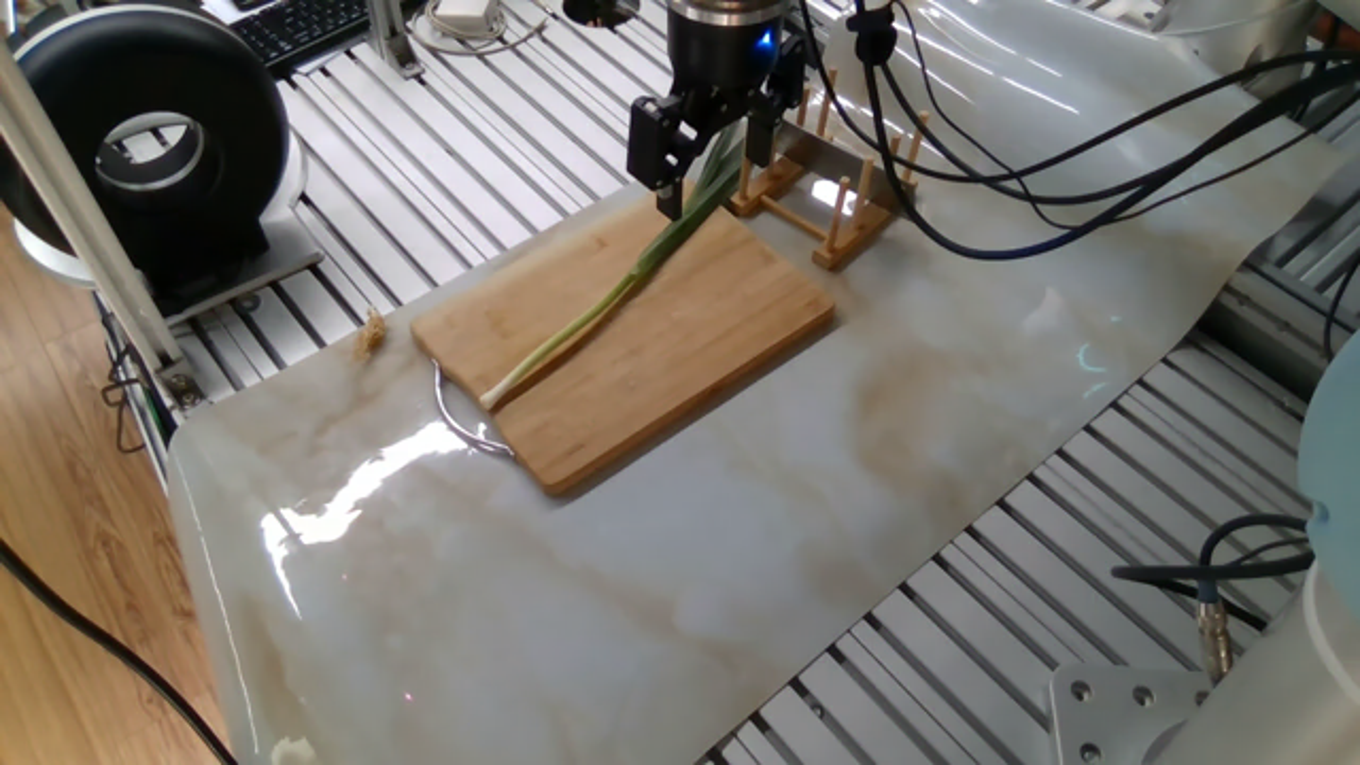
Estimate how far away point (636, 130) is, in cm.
65.4
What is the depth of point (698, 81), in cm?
64.1
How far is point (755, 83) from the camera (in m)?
0.667
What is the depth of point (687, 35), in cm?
61.4
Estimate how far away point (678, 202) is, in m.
0.708
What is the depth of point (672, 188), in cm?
69.9
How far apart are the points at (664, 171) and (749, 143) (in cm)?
10.5
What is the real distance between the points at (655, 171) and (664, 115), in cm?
4.2
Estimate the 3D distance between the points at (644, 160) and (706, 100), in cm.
5.8
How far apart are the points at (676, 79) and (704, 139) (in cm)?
4.6
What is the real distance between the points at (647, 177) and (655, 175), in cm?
0.6
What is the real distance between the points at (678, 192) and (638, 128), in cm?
6.4
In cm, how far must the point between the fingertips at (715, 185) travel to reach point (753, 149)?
4.3
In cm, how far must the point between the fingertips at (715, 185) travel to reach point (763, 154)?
4.5
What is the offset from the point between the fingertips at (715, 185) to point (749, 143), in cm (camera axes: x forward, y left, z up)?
1.1, -2.6, 3.5
